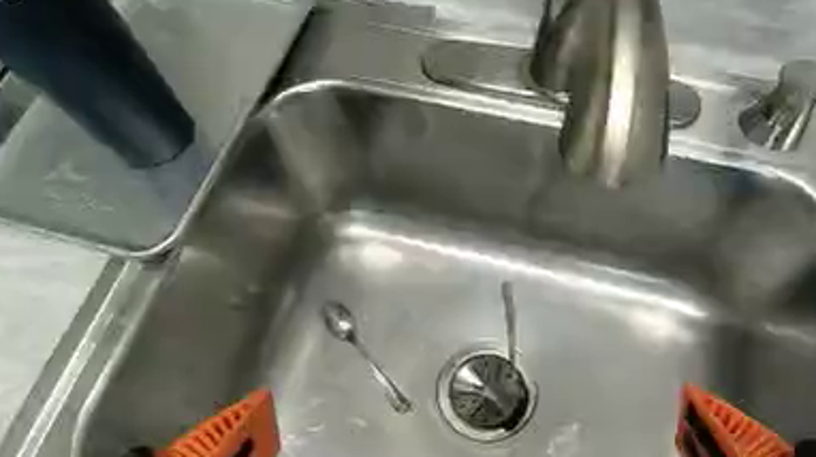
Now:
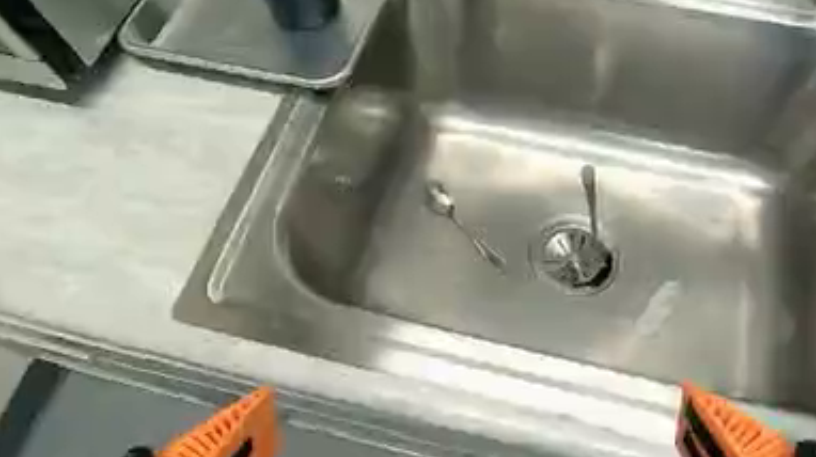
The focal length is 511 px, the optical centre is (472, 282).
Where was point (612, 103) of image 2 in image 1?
[529, 221]
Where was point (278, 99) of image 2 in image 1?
[105, 261]
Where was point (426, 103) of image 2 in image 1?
[327, 211]
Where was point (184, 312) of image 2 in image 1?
out of view
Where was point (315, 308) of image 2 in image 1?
out of view
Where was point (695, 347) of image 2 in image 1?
out of view
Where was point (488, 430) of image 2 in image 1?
out of view
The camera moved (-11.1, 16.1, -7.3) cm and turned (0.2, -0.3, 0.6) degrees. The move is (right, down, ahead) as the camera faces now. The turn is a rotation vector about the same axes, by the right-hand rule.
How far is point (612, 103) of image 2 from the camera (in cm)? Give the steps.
Match in image 1: (529, 221)
Lens distortion: small
Without the rotation = (529, 221) rotated by (-0.2, 0.3, -0.6) degrees = (531, 222)
Parallax in y = 222 - 103 = 119 px
Pixels from centre = 222 - 282 = -60 px
Depth = (focal length * move down - pixels from centre * move ahead) / parallax = (511 * 16.1 - (-60) * (-7.3)) / 119 = (8227.1 - 438) / 119 = 7789.1 / 119 = 65.5 cm
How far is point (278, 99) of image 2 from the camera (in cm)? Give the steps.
Match in image 1: (105, 261)
Lens distortion: small
Without the rotation = (105, 261) rotated by (-0.2, 0.3, -0.6) degrees = (109, 267)
Parallax in x = 109 - 278 = -169 px
Pixels from centre = 109 - 472 = -363 px
Depth = (focal length * move right - pixels from centre * move ahead) / parallax = (511 * (-11.1) - (-363) * (-7.3)) / (-169) = (-5672.1 - 2649.9) / (-169) = -8322 / (-169) = 49.2 cm
